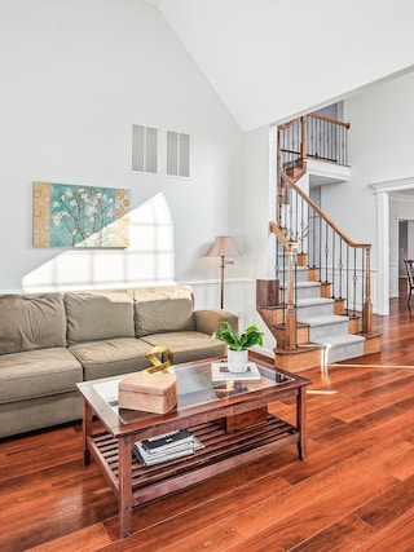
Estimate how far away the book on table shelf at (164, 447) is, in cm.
205.5
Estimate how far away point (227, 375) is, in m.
2.410
